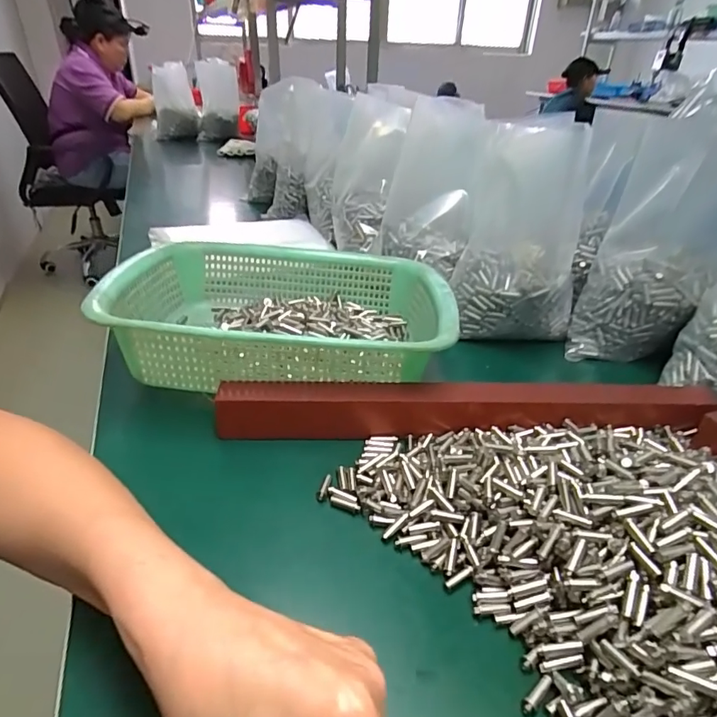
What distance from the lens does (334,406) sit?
36.8 centimetres

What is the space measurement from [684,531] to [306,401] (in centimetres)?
24.2

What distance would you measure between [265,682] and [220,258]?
1.468ft

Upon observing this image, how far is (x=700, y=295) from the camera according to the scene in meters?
0.453

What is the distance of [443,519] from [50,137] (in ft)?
7.841

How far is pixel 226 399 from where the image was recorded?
35.9 centimetres

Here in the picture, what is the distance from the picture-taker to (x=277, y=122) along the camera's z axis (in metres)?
0.909

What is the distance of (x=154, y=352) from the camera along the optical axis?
37.4 cm

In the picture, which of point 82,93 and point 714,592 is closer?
point 714,592

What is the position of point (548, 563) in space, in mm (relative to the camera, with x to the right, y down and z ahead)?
(105, 113, 269)

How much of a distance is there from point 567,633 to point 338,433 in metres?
0.200

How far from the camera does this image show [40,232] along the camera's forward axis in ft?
7.782

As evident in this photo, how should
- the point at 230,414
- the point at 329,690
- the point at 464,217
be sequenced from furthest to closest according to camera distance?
the point at 464,217
the point at 230,414
the point at 329,690

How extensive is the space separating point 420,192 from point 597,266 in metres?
0.249

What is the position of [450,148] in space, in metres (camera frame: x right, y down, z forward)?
(0.113, -0.259, 0.601)

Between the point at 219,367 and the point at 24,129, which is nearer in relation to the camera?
the point at 219,367

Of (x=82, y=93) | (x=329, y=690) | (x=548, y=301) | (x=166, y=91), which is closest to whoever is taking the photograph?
(x=329, y=690)

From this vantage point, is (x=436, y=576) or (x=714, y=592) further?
(x=436, y=576)

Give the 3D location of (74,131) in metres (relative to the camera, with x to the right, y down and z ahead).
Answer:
(-1.222, -0.978, 2.094)

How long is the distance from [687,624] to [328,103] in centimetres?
77.4

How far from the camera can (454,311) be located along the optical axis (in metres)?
0.417

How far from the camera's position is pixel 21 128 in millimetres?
2010

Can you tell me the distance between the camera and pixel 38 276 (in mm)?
2478
